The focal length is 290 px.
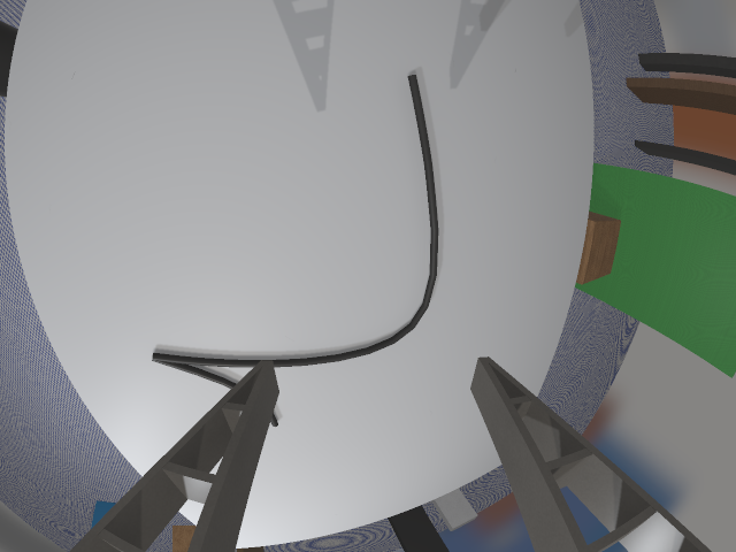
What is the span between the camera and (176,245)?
17.1 centimetres

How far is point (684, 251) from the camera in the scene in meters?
0.818

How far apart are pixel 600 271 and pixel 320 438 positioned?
1472mm

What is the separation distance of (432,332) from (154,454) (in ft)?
1.137

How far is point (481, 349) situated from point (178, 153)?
354 mm

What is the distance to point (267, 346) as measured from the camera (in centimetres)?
22.3

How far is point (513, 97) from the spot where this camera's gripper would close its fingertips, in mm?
280

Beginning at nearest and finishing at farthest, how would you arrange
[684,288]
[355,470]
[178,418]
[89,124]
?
[89,124] < [178,418] < [355,470] < [684,288]

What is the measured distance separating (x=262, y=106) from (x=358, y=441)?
34.8 cm

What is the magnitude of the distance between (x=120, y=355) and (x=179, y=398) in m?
0.068

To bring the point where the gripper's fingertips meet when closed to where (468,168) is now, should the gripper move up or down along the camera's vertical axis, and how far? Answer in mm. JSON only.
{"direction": "up", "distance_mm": 129}

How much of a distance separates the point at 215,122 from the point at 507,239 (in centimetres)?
28.1

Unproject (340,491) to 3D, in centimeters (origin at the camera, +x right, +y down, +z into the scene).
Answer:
(-4.0, 32.1, 34.4)

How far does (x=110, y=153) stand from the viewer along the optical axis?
130 mm

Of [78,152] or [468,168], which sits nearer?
[78,152]

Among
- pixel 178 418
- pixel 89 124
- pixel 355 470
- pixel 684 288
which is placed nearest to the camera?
pixel 89 124

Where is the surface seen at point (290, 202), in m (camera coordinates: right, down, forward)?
(-0.054, -0.051, 0.191)

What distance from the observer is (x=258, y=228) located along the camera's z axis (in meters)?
0.189

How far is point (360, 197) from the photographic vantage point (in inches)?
8.15

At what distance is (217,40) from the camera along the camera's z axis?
13.0cm

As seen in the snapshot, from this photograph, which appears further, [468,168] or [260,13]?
[468,168]

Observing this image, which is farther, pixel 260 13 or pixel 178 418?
pixel 178 418

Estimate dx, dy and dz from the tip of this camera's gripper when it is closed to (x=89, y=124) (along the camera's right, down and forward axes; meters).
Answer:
(-0.200, -0.142, 0.019)

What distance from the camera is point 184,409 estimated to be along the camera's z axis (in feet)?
0.706

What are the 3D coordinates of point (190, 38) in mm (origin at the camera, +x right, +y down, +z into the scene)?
(-121, -162, 121)

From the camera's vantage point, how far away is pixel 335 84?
0.558 ft

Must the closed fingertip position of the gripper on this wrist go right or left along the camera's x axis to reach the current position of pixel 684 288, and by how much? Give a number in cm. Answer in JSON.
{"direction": "right", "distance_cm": 163.7}
